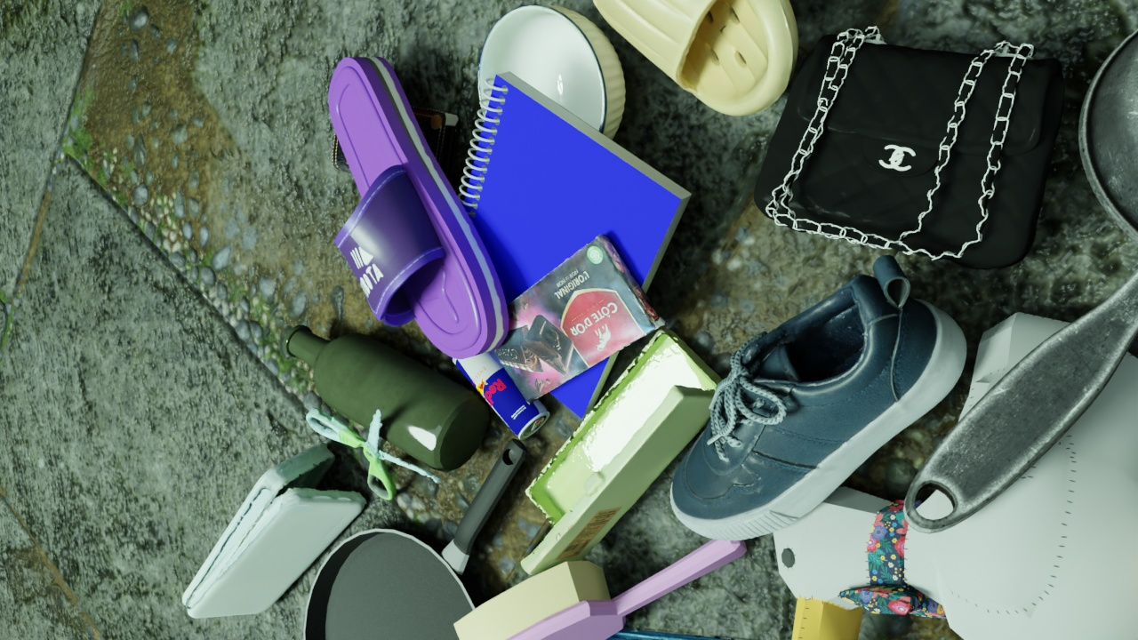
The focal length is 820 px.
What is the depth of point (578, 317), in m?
0.58
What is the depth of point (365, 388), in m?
0.68
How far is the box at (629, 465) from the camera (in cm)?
60.5
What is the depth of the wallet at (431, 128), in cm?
71.0
